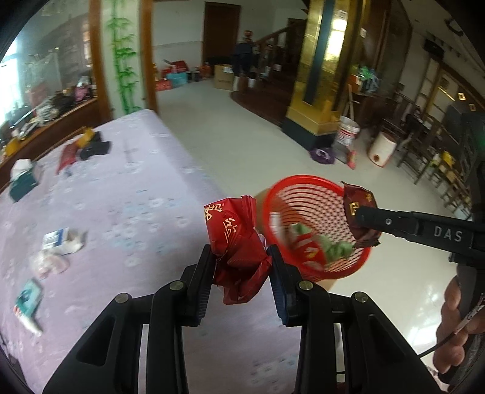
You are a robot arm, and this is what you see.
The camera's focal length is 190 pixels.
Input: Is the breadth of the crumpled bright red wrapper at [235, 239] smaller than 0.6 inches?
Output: no
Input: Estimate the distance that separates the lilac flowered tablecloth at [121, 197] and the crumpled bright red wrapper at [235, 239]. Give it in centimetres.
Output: The crumpled bright red wrapper at [235, 239] lies at a distance from the lilac flowered tablecloth at [121, 197] of about 31.2 centimetres.
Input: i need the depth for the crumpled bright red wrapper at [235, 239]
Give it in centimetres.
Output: The z-distance from the camera to the crumpled bright red wrapper at [235, 239] is 11.8 centimetres.
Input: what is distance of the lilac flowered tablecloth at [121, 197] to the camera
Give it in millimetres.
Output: Relative to the camera, the lilac flowered tablecloth at [121, 197] sits at a depth of 318 millimetres.
